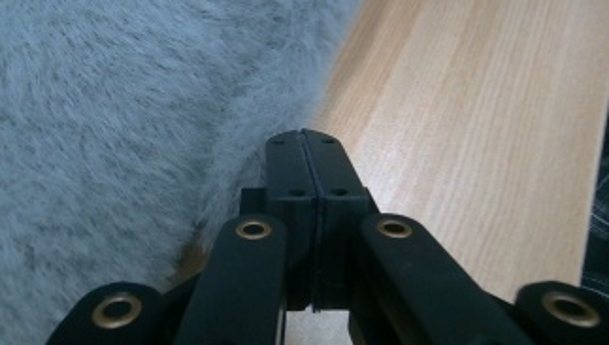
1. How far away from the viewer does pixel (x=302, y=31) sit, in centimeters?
12.4 cm.
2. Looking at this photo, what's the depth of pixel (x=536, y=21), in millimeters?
177 mm.
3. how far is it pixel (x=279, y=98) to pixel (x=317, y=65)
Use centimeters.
2.3 cm.
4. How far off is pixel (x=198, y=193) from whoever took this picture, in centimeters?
9.3 cm.
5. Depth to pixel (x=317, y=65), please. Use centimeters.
12.6 cm.
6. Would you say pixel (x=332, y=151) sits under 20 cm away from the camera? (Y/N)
Y.
